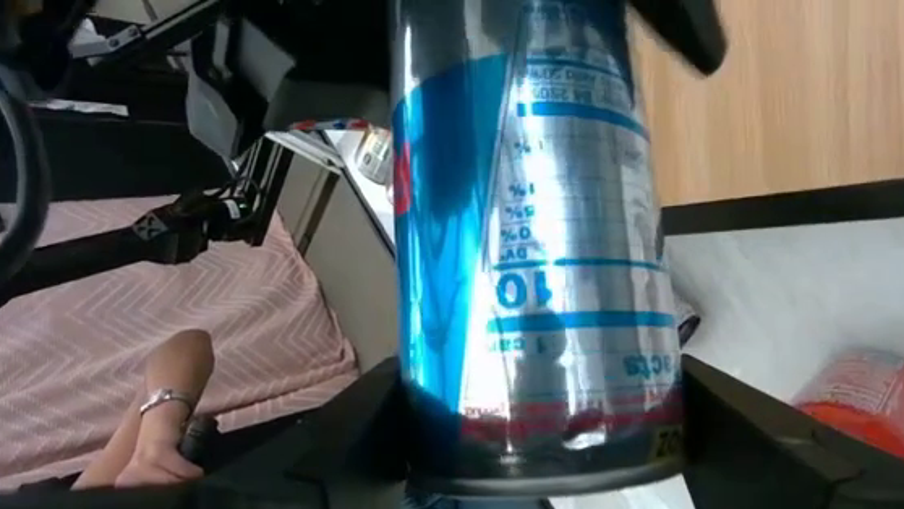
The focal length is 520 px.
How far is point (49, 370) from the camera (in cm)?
194.1
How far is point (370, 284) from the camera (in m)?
2.56
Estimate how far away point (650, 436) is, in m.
0.08
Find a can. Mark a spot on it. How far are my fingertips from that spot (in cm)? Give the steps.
Where the fingertips would meet: pixel (547, 380), depth: about 10.9 cm
Can: pixel (541, 347), depth: about 7.9 cm
Forward = object depth - fingertip depth = 7.9 - 10.9 = -3.0 cm
Right of the fingertips: about -0.4 cm
Down from the fingertips: about -1.0 cm
Distance = sqrt(forward^2 + right^2 + down^2) = sqrt((-3.0)^2 + (-0.4)^2 + (-1.0)^2) = 3.2 cm
